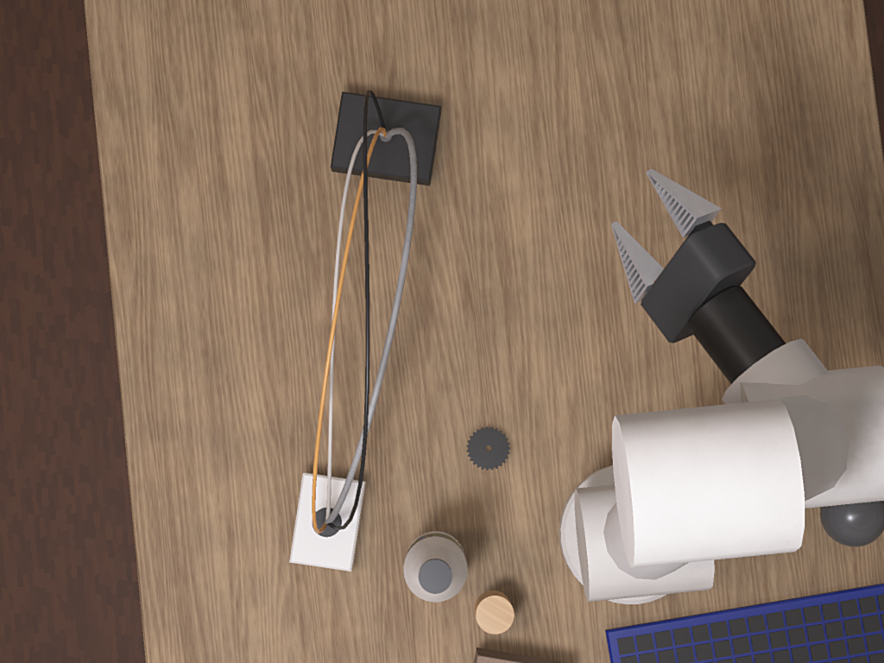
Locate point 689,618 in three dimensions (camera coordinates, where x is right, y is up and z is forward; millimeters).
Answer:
(249, -289, 1734)

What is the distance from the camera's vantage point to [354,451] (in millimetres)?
1759

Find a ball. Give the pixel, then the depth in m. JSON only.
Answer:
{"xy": [854, 522], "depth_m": 1.690}

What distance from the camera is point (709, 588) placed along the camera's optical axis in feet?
5.28

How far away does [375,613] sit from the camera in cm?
174.8

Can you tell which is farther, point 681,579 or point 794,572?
point 794,572

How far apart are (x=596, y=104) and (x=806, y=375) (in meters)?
0.53

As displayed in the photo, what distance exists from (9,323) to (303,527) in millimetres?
1023

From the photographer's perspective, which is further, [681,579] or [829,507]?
[829,507]

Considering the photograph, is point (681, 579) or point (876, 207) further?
point (876, 207)

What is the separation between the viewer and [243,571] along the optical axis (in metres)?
1.75

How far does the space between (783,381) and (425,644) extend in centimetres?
56.2

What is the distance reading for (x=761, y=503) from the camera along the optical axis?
1154 millimetres

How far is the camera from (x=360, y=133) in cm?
175.1

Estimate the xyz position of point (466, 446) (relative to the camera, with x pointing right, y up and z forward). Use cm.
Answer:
(2.5, -11.8, 176.0)

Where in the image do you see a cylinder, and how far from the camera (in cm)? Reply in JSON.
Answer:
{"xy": [494, 612], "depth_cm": 168.1}

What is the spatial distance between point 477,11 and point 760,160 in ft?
1.09

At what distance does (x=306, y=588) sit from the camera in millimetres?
1749

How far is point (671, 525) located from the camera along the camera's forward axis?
1.16 m
